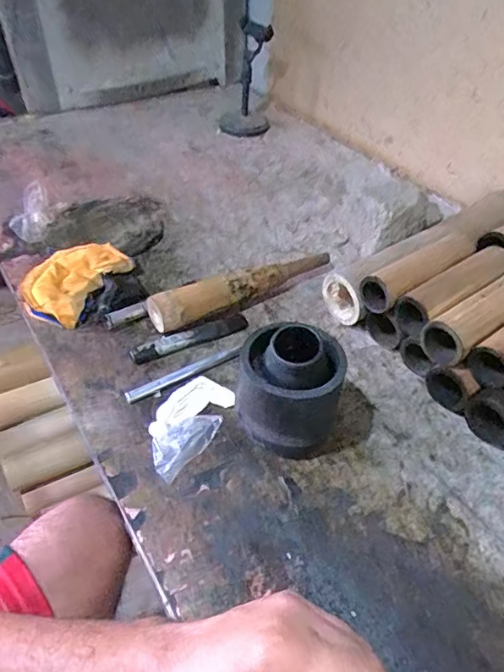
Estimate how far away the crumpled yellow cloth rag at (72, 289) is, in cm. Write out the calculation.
Opposite edges: (34, 316), (108, 243)
Physical size ~ 14.6 cm
Apparent size = sqrt((108 - 34)**2 + (316 - 243)**2) = 104 px
Focal length ~ 510 px
Distance = focal length * physical size / apparent size = 510 * 14.6 / 104 = 71.6 cm
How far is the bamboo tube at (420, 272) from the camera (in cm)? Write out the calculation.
Opposite edges: (362, 302), (473, 239)
Physical size ~ 16.7 cm
Apparent size = sqrt((473 - 362)**2 + (302 - 239)**2) = 128 px
Distance = focal length * physical size / apparent size = 510 * 16.7 / 128 = 66.5 cm
